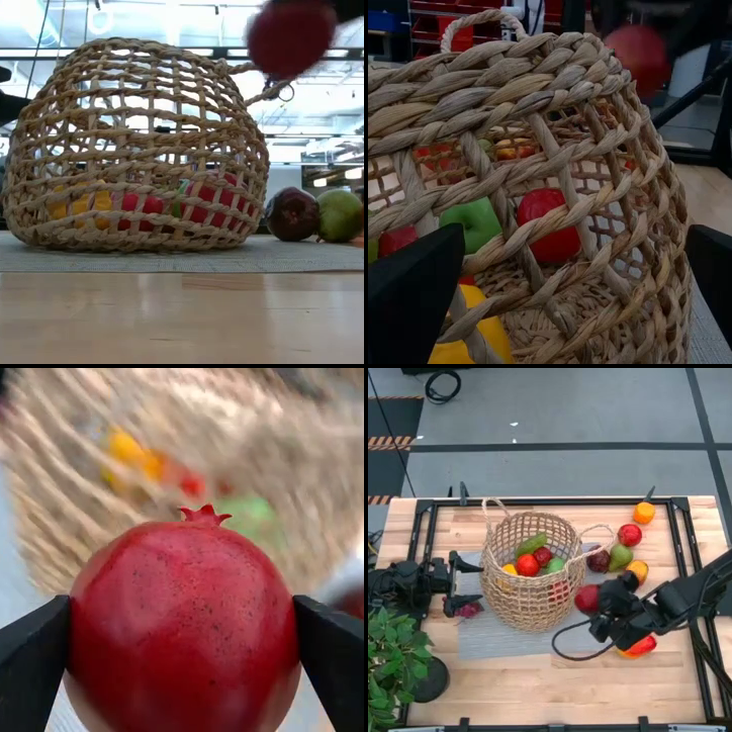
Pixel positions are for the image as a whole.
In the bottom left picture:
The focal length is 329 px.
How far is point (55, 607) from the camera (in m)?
0.09
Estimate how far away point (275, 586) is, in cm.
9.6
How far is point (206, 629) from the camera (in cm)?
8.2
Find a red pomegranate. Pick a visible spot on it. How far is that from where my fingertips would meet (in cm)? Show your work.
Where the fingertips would meet: pixel (186, 608), depth: about 10.9 cm
Red pomegranate: pixel (183, 625), depth: about 8.2 cm
Ahead = object depth - fingertip depth = 8.2 - 10.9 = -2.7 cm
Right of the fingertips: about -0.3 cm
Down from the fingertips: about 0.0 cm
Distance = sqrt(ahead^2 + right^2 + down^2) = sqrt((-2.7)^2 + (-0.3)^2 + 0.0^2) = 2.7 cm
